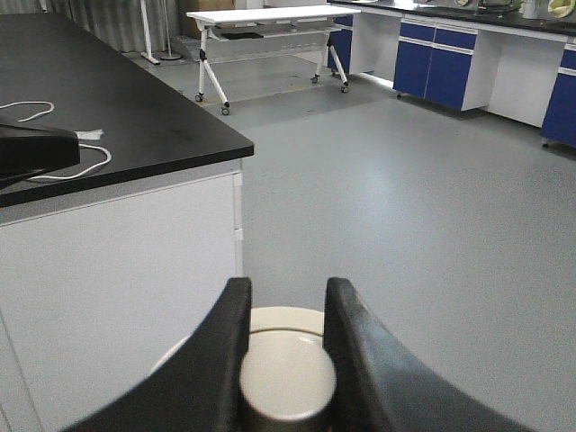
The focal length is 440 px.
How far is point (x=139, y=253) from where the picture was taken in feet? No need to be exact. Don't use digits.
Three feet.
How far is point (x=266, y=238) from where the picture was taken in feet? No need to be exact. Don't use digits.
Seven feet.
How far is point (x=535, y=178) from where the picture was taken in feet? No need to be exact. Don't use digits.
Nine feet.
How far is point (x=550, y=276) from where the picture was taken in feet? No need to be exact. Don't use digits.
Six feet.
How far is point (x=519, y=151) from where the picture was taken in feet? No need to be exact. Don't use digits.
Ten feet.
